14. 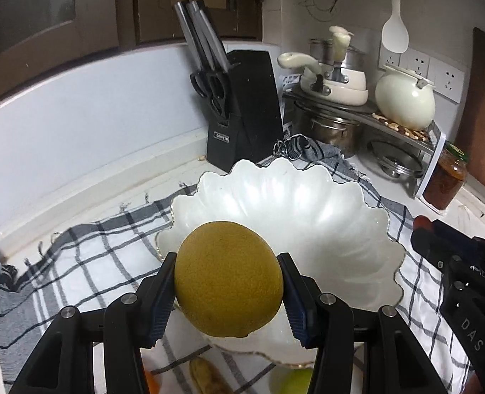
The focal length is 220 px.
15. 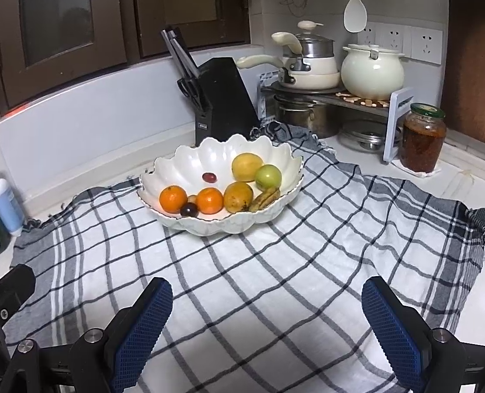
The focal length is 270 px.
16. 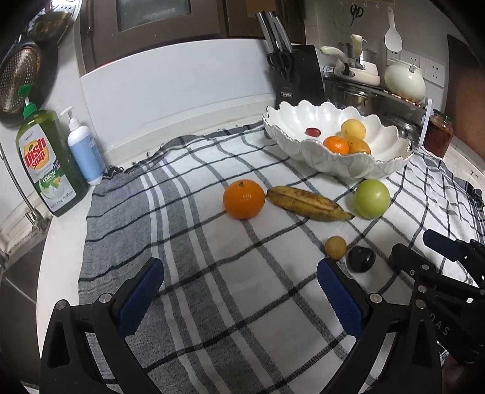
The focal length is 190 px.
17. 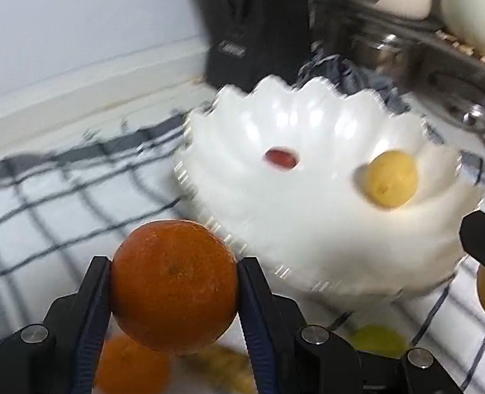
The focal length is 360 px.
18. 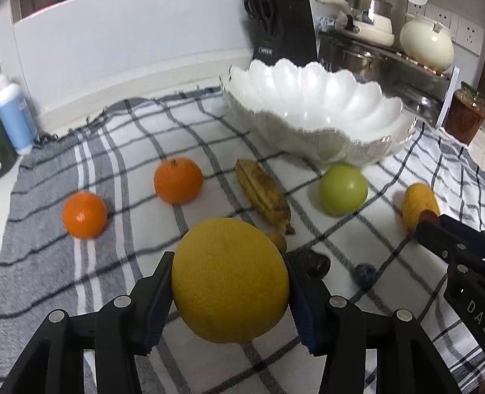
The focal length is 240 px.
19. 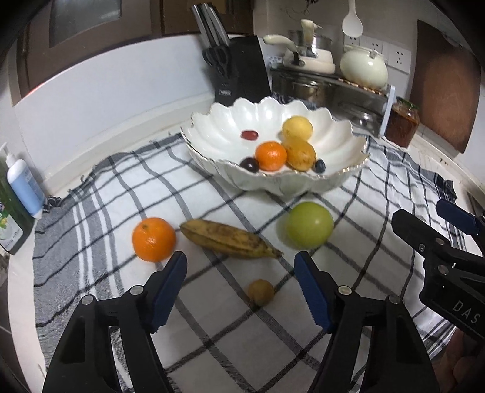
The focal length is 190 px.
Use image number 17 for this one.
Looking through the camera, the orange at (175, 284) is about 10 centimeters away.
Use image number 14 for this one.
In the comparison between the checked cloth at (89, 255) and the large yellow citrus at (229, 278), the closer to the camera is the large yellow citrus.
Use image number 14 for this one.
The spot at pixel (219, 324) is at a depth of 8 centimeters.
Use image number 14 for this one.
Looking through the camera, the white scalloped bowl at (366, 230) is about 27 centimeters away.
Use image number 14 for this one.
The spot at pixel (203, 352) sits 18 centimeters from the camera.
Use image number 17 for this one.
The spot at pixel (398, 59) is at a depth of 54 centimeters.
